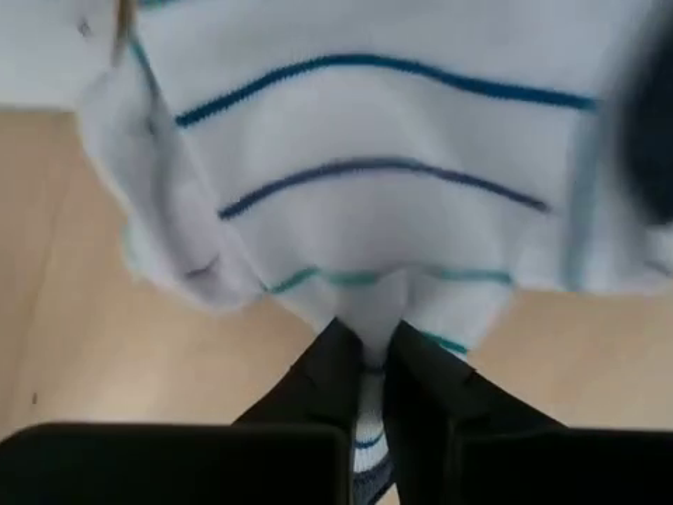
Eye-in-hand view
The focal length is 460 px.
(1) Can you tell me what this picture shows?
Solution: A black gripper is pinching a white cloth with blue and green stripes above a light tan, wood-like surface.
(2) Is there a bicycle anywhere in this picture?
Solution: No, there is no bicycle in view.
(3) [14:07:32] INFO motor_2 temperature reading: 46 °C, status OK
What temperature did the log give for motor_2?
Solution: 46 °C
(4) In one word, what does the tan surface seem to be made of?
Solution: Wood
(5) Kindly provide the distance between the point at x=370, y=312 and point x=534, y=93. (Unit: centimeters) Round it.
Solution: Approx. 6 cm.
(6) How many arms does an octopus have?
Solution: An octopus has eight arms.
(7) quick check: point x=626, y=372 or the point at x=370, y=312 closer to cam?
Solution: The point at x=370, y=312.
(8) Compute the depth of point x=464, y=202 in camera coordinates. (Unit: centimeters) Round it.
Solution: Approx. 11 cm.
